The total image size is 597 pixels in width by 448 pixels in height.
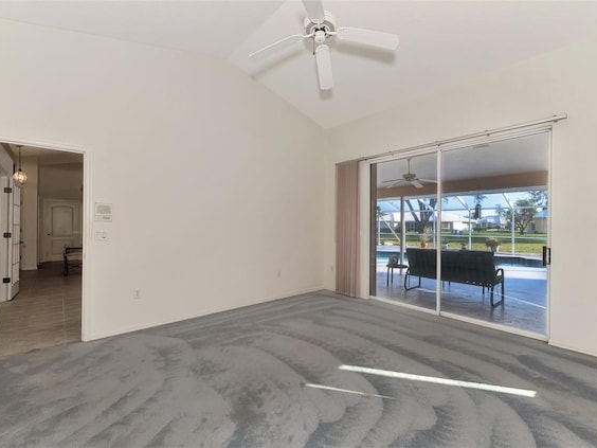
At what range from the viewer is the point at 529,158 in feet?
14.5

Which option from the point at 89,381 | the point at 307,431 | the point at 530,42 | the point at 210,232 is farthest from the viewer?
the point at 210,232

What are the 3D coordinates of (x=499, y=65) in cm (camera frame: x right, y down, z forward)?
(228, -180, 351)

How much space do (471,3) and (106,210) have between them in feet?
13.7

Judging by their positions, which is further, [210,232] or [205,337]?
[210,232]

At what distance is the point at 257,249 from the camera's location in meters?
4.80

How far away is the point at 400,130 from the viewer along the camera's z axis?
4.55 m

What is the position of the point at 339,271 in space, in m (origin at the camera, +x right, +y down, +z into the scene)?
(0.73, 0.85, 5.52)

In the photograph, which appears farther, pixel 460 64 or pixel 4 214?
pixel 4 214

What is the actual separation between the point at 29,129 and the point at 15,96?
1.01 feet

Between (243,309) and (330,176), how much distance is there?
9.22 ft

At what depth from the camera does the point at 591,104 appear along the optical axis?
118 inches

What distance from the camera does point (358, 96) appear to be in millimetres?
4594

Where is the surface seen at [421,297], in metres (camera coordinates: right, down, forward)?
(2.03, 1.20, 5.09)

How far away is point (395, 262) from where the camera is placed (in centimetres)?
585

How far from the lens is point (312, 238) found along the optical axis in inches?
222

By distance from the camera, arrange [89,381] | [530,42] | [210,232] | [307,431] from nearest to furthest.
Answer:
[307,431], [89,381], [530,42], [210,232]

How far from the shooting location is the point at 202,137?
4175 millimetres

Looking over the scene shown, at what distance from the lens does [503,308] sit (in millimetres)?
4407

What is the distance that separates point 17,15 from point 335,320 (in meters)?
4.55

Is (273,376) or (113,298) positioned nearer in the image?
(273,376)

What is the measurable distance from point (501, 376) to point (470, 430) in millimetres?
898

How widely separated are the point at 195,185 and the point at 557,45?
430 centimetres
